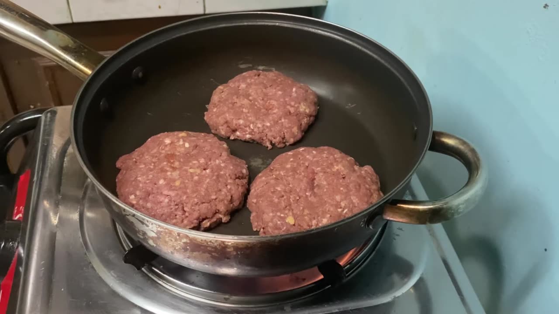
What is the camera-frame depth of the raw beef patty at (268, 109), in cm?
36.7
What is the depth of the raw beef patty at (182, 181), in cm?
30.5
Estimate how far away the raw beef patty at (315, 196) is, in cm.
29.8
